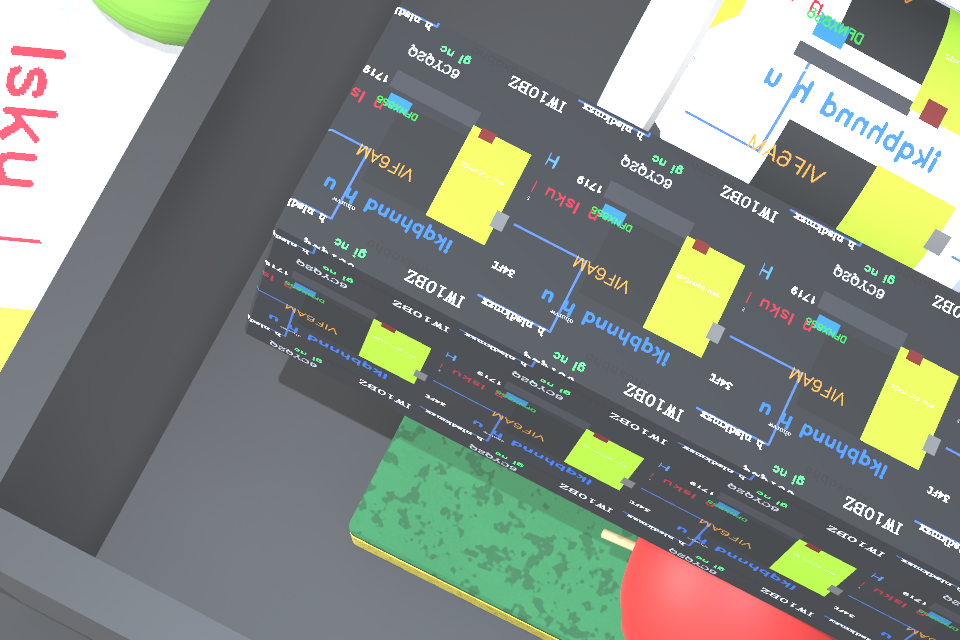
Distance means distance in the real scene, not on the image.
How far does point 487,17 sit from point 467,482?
15.0 centimetres

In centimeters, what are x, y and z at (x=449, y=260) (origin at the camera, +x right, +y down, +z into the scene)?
(-0.7, -1.3, 62.8)

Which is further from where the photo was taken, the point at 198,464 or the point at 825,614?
the point at 198,464

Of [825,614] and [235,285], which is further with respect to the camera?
[235,285]

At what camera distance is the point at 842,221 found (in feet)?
2.46

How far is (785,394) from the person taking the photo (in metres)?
0.63

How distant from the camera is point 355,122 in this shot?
25.03 inches

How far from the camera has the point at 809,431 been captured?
0.63m

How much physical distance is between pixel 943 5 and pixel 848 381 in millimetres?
167

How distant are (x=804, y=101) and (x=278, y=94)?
13.9 centimetres

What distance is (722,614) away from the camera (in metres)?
0.69

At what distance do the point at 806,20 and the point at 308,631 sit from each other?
0.23m

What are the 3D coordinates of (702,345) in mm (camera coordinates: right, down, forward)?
(50, 6, 632)

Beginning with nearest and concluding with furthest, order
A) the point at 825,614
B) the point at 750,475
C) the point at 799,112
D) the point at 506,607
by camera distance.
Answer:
the point at 750,475, the point at 825,614, the point at 799,112, the point at 506,607

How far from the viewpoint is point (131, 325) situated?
0.71m

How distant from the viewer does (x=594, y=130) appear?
64.6 cm

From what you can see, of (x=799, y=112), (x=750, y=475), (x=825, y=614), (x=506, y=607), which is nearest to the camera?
(x=750, y=475)

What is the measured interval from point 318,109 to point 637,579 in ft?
0.60

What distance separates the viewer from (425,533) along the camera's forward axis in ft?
2.61

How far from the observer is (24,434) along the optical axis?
0.66 m

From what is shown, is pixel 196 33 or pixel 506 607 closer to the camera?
pixel 196 33

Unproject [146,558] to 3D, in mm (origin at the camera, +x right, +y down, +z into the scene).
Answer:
(-98, 70, 820)

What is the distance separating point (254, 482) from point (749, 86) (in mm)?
196
